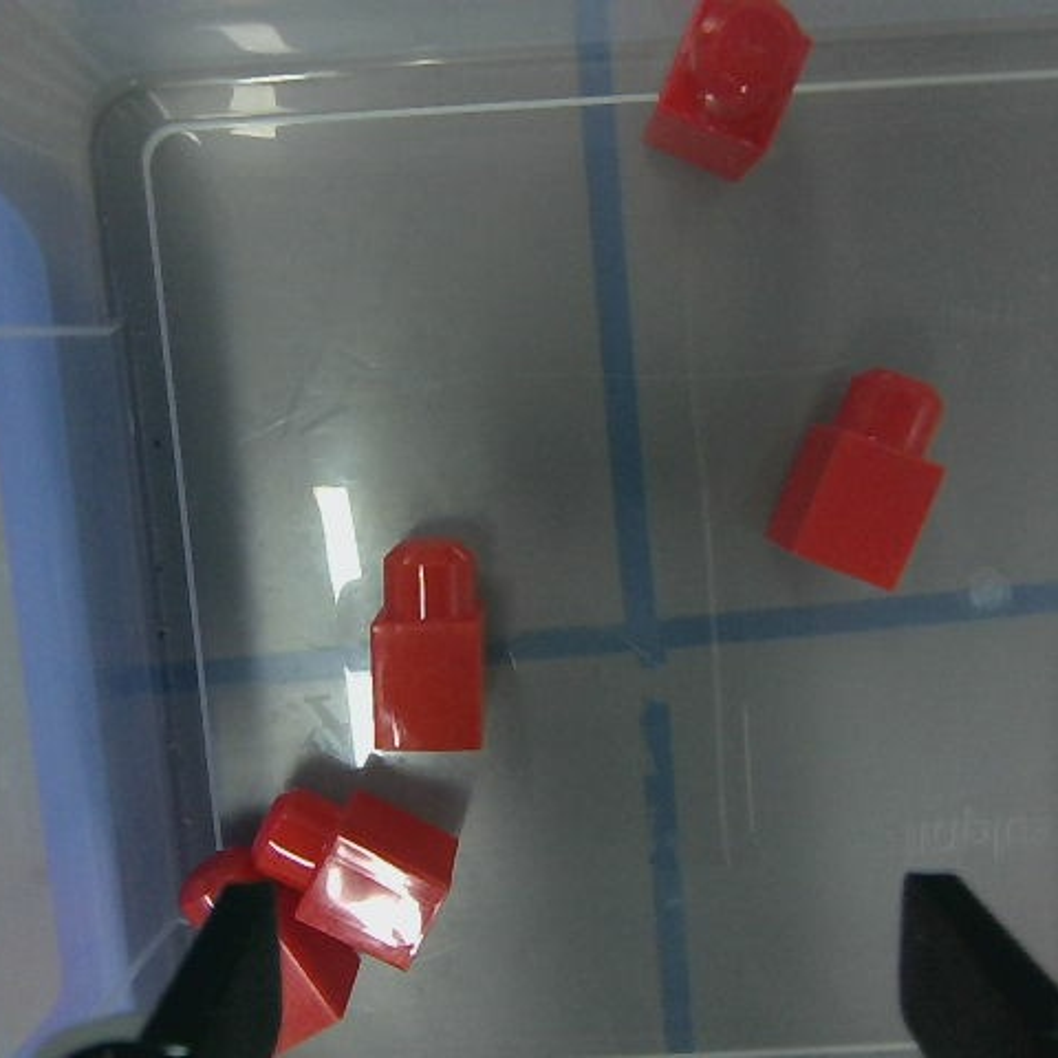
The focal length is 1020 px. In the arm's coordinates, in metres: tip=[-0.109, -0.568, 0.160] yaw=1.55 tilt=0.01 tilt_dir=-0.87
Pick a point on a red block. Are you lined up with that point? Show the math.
Red block: pixel (741, 56)
Going straight down, the gripper lands at: (549, 654)
Error right in the picture ~ 0.048 m
Error up in the picture ~ 0.162 m
Picture right, in the arm's axes = (cos(yaw), sin(yaw)) = (cos(1.55), sin(1.55)) = (0.021, 1.000)
Picture up, in the arm's axes = (-sin(yaw), cos(yaw)) = (-1.000, 0.021)
Move = error right * picture right + error up * picture up = 0.048 * (0.021, 1.000) + 0.162 * (-1.000, 0.021) = (-0.161, 0.051) m
Goal = tip + move = (-0.109, -0.568) + (-0.161, 0.051) = (-0.270, -0.517) m
Distance to move = sqrt((-0.161)**2 + 0.051**2) = 0.169 m
Lined up (within 0.02 m)? 0.169 >= 0.02, so no
